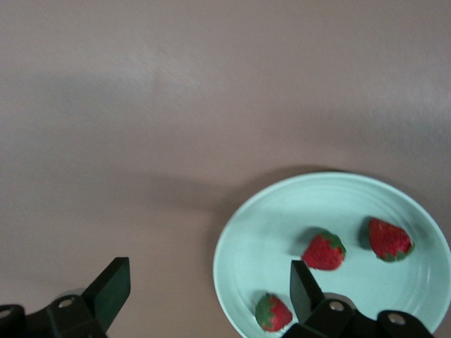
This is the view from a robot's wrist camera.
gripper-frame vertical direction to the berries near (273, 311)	down
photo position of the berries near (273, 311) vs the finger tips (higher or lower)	lower
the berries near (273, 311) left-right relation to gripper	right
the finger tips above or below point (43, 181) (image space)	below
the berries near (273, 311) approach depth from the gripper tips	9.0cm
